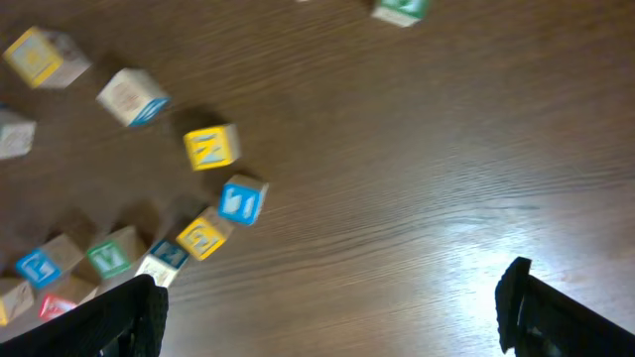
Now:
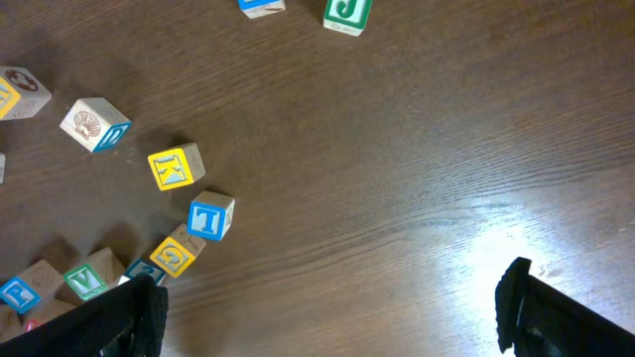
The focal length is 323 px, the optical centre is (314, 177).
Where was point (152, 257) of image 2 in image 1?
[179, 238]
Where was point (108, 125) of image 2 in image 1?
[147, 99]
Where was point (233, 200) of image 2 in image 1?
[266, 185]
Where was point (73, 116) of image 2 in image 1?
[113, 88]
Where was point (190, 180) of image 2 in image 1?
[227, 161]
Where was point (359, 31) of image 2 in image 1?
[411, 21]
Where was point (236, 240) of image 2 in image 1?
[266, 226]
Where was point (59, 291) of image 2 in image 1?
[77, 267]
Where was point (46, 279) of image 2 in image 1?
[67, 253]
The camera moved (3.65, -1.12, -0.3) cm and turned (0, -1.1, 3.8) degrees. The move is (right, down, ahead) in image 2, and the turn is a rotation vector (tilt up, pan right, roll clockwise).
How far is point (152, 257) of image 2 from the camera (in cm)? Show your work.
In image 1: (179, 238)
Lens distortion: small
Without the rotation = (179, 238) rotated by (0, 1.1, -3.8) degrees = (191, 246)
Parallax in x = 191 − 152 = 39 px
Pixels from centre = 191 − 314 = -123 px
Depth = (focal length × move right − pixels from centre × move ahead) ÷ parallax = (323 × 3.65 − (-123) × (-0.3)) ÷ 39 = (1178.95 − 36.9) ÷ 39 = 1142.05 ÷ 39 = 29.3 cm
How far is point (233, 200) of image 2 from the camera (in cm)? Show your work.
In image 1: (266, 185)
Lens distortion: small
Without the rotation = (266, 185) rotated by (0, 1.1, -3.8) degrees = (273, 188)
Parallax in x = 273 − 233 = 40 px
Pixels from centre = 273 − 314 = -41 px
Depth = (focal length × move right − pixels from centre × move ahead) ÷ parallax = (323 × 3.65 − (-41) × (-0.3)) ÷ 40 = (1178.95 − 12.3) ÷ 40 = 1166.65 ÷ 40 = 29.2 cm
